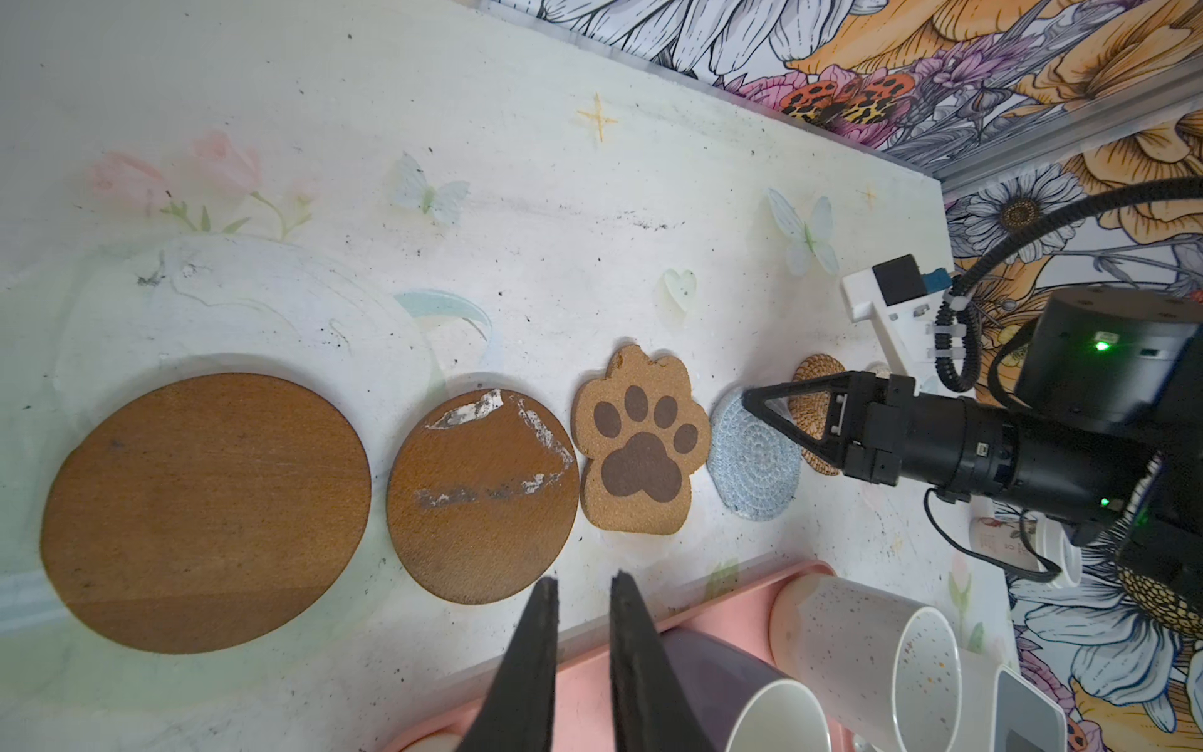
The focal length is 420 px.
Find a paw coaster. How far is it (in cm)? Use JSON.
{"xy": [641, 427], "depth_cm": 30.1}
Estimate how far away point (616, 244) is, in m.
0.317
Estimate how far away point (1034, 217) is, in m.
0.579
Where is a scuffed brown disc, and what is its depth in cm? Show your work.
Position in the image: (207, 505)
Edge pixels: (146, 394), (265, 632)
Span in the image = √((265 − 146)² + (632 − 394)²) = 266 px
Actual span ≈ 10.9 cm
Depth = focal length × actual span ÷ span in the image = 420 × 10.9 ÷ 266 = 17.2 cm
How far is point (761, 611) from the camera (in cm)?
33.5
